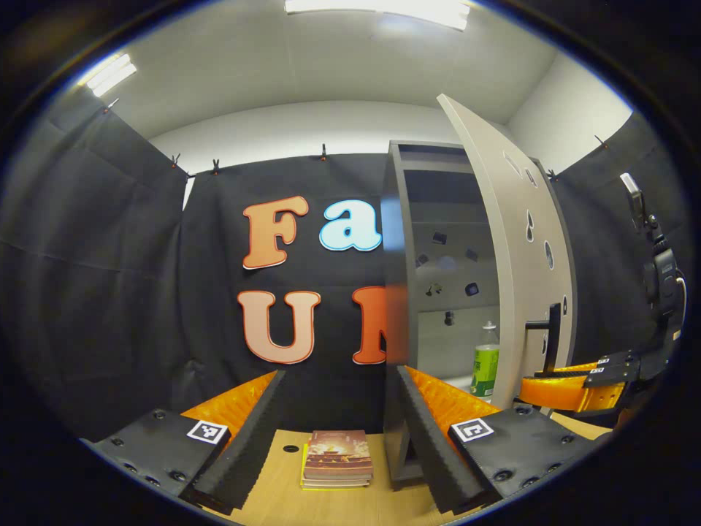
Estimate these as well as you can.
What's the straight distance from the green bottle seen at (x=485, y=363) over to the spot at pixel (x=338, y=156)? Report lengths in centimeters.
Measured point to point, the green bottle seen at (x=485, y=363) and the spot at pixel (x=338, y=156) are 110.7 centimetres apart.
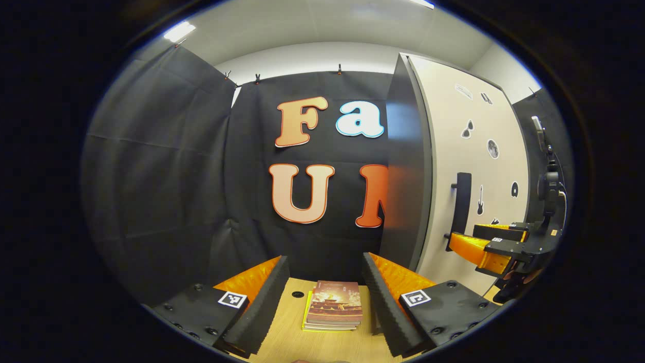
What's the straight distance from the spot at pixel (x=222, y=212) over to the spot at pixel (x=208, y=146)? Report lengths in centimeters.
Measured point to point, the spot at pixel (x=222, y=212) and the spot at pixel (x=208, y=146) are 39.4 centimetres apart.
